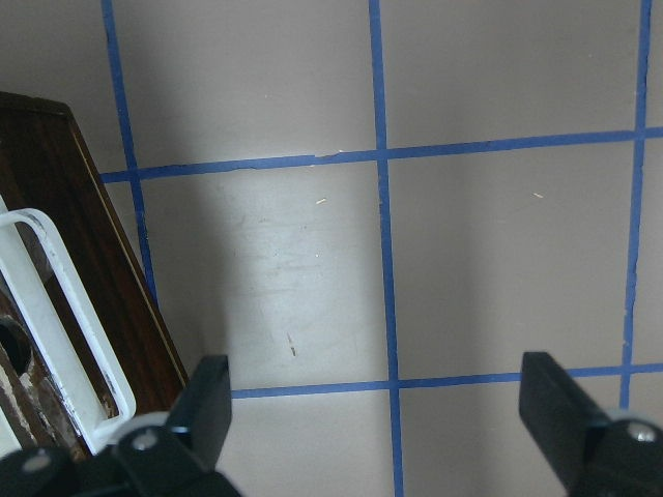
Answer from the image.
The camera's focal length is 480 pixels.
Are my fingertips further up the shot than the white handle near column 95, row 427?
yes
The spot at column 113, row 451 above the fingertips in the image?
no
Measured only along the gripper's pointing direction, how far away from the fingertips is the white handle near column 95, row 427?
5.9 in
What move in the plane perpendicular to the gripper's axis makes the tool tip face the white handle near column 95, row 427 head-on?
left 7.2 in, down 4.7 in
